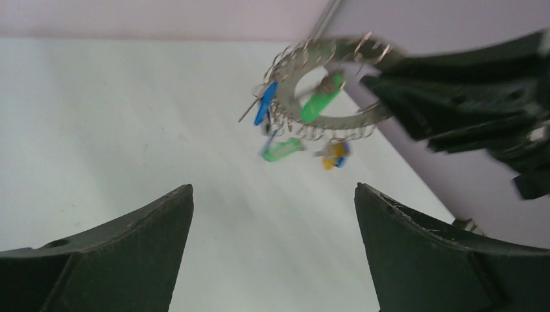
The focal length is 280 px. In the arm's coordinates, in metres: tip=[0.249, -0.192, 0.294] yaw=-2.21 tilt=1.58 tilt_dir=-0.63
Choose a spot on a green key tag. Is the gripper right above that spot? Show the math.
Green key tag: pixel (322, 99)
Where the gripper would land: (182, 309)
Offset right in the image ≈ 0.043 m
Offset up in the image ≈ 0.104 m
Image right, in the arm's axes = (cos(yaw), sin(yaw)) = (cos(-2.21), sin(-2.21)) = (-0.597, -0.803)
Image up, in the arm's axes = (-sin(yaw), cos(yaw)) = (0.803, -0.597)
Move = offset right × image right + offset up × image up = 0.043 × (-0.597, -0.803) + 0.104 × (0.803, -0.597) = (0.058, -0.097) m
New position = tip + move = (0.249, -0.192) + (0.058, -0.097) = (0.307, -0.289) m
Length of the move = √(0.058² + (-0.097)²) = 0.113 m
Lined up (within 0.02 m)? 0.113 ≥ 0.02, so no
